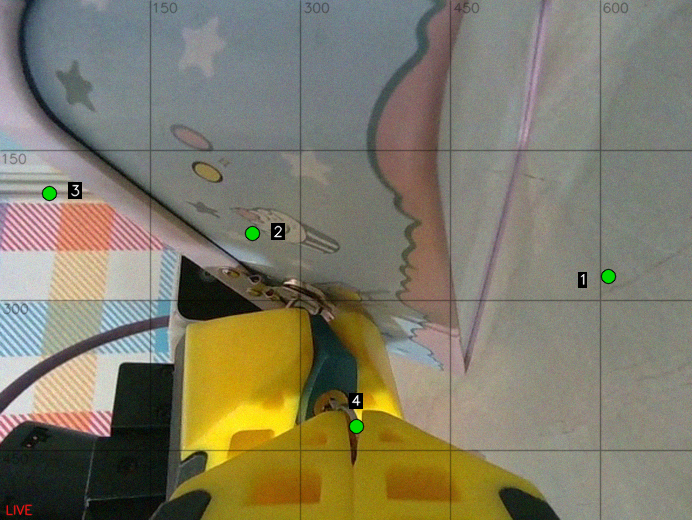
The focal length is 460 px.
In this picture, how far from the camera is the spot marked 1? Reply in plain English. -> In camera coordinates, the spot marked 1 has a depth of 167 mm.
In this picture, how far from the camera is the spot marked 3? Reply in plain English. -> In this image, the depth of the spot marked 3 is roughly 789 mm.
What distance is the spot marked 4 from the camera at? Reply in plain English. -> The spot marked 4 sits 85 mm from the camera.
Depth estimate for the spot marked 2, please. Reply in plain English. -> The spot marked 2 sits 90 mm from the camera.
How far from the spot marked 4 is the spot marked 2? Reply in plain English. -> As the crow flies, the spot marked 2 to the spot marked 4 is 42 mm.
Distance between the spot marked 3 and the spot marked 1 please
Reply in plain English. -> The direct distance between the spot marked 3 and the spot marked 1 works out to 878 mm.
